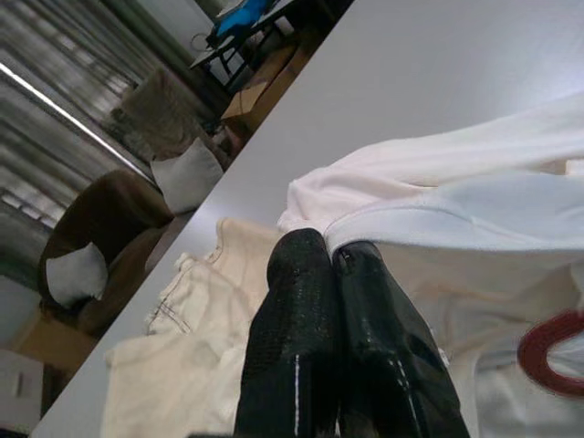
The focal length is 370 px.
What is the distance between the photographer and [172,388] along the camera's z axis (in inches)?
12.60

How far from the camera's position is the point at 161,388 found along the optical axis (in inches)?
12.82

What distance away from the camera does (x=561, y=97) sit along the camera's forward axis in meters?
0.28

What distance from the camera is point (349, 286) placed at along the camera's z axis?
7.2 centimetres

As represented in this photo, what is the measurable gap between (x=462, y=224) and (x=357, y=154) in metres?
0.26

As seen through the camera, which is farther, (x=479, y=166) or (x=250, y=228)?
(x=250, y=228)

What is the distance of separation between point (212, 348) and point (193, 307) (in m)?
0.09

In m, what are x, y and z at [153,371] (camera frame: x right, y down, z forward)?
(-0.131, 0.142, 0.345)

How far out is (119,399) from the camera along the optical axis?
329mm

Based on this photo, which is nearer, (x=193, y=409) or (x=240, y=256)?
(x=193, y=409)

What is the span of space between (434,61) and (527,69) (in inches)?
5.04

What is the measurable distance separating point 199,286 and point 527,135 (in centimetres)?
34.8

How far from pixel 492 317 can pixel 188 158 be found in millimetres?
1276

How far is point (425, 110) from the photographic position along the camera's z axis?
387 mm

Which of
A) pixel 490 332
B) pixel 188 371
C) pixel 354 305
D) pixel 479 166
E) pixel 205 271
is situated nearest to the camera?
pixel 354 305

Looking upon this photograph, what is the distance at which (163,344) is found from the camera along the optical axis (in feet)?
1.22

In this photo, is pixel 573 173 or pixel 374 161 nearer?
pixel 573 173

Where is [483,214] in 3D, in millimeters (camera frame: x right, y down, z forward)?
(50, -1, 96)

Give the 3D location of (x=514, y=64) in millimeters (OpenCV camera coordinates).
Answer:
(206, -146, 341)

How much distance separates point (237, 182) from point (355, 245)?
1.826ft

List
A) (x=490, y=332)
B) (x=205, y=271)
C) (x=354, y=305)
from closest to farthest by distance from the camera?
(x=354, y=305) → (x=490, y=332) → (x=205, y=271)

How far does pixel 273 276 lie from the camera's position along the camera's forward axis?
0.08 m

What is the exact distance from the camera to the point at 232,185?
0.63 m
